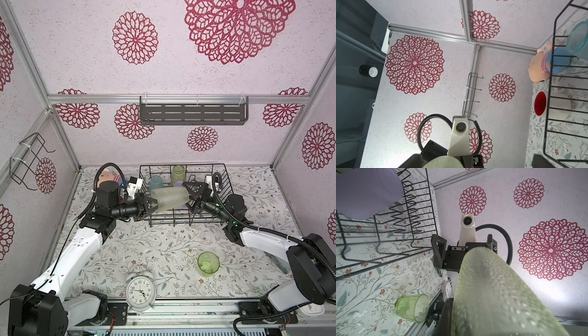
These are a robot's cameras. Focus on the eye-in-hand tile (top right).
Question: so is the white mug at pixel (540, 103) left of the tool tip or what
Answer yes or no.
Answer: no

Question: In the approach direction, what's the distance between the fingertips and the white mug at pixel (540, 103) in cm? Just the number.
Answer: 30

